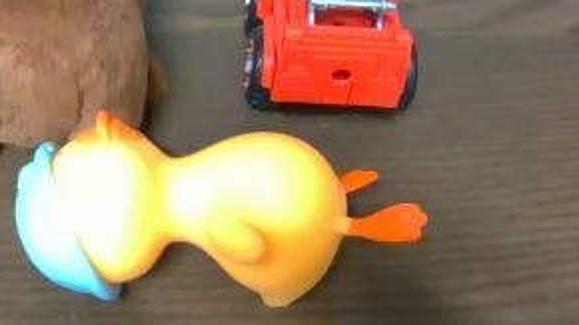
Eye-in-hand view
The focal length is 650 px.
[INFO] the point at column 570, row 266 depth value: 24.5 centimeters
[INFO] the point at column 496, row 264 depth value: 24.1 centimeters
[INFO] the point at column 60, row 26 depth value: 20.0 centimeters
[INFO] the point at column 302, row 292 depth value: 20.3 centimeters
